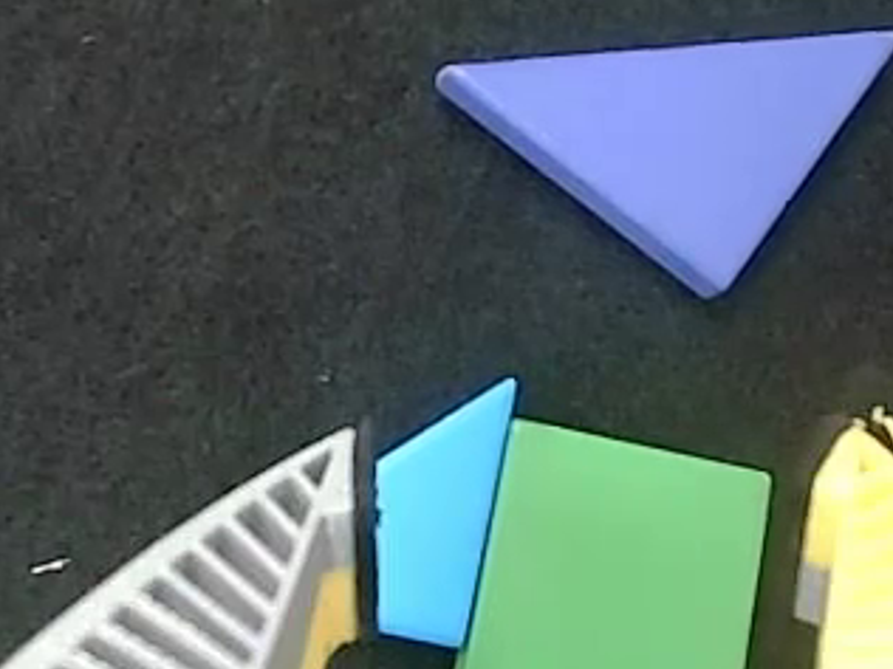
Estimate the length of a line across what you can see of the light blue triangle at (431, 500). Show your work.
True span ≈ 2.7 cm
Endpoints: (403, 640), (450, 413)
Span in the image = √((450 − 403)² + (640 − 413)²) = 232 px
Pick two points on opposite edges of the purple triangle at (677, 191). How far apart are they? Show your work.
True span ≈ 3.2 cm
Endpoints: (667, 45), (685, 287)
Span in the image = √((685 − 667)² + (287 − 45)²) = 243 px
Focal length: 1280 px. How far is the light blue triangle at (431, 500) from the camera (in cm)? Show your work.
Distance from the camera = focal length × true span / span in the image = 1280 × 2.7 / 232 = 14.9 cm
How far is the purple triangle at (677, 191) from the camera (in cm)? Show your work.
Distance from the camera = focal length × true span / span in the image = 1280 × 3.2 / 243 = 16.9 cm
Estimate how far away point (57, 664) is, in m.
0.10
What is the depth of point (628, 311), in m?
0.17
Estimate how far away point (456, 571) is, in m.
0.15
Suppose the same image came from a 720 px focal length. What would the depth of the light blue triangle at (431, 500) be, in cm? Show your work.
Distance from the camera = focal length × true span / span in the image = 720 × 2.7 / 232 = 8.4 cm
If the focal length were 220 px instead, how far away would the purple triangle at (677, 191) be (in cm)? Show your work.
Distance from the camera = focal length × true span / span in the image = 220 × 3.2 / 243 = 2.9 cm
